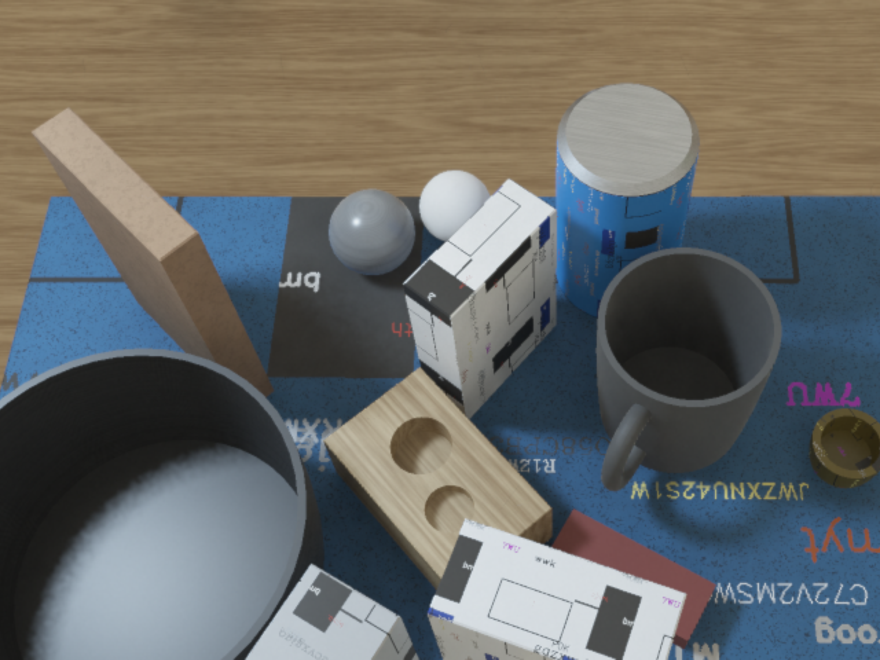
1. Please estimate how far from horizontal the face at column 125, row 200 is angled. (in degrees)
0 degrees
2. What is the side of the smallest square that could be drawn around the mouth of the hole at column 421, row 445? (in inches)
1.2 inches
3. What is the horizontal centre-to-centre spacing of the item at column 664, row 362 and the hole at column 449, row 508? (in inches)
5.1 inches
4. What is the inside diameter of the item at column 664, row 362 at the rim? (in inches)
3.0 inches
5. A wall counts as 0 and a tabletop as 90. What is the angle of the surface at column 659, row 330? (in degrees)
4 degrees
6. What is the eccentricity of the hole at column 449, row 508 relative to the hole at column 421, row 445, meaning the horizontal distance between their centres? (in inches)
1.4 inches
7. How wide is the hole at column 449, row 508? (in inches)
0.9 inches
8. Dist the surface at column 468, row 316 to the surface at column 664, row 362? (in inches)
5.4 inches
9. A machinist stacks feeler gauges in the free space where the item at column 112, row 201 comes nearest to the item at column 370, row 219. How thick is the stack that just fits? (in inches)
2.8 inches
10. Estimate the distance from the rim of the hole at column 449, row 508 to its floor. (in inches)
0.3 inches
